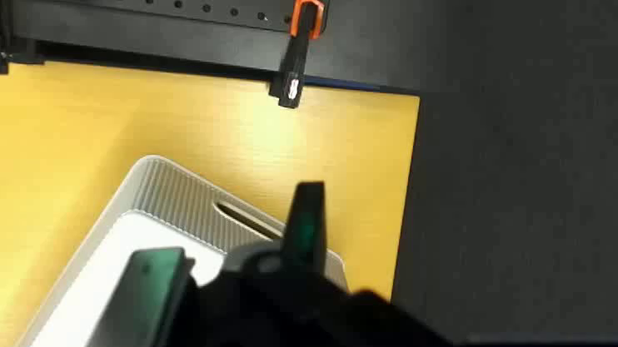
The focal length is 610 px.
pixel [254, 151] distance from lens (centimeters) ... 73.6
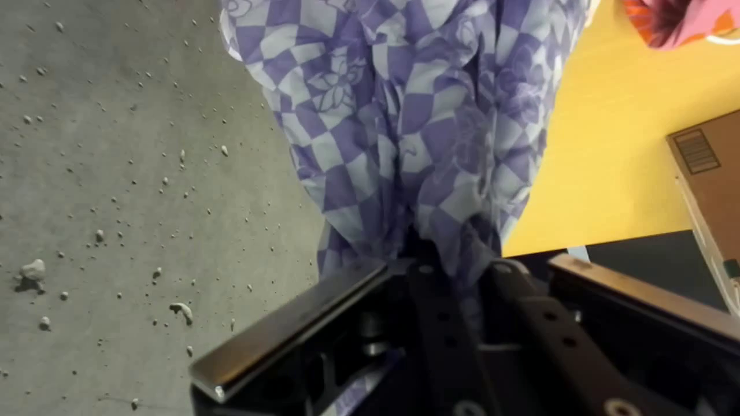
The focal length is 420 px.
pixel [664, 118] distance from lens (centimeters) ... 66.0
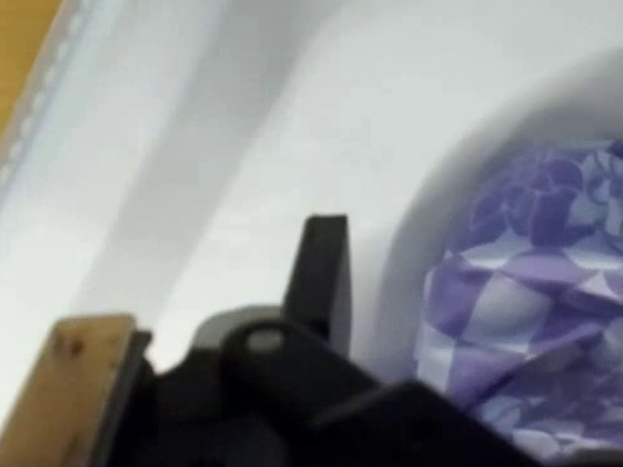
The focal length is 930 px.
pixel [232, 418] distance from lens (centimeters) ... 11.0
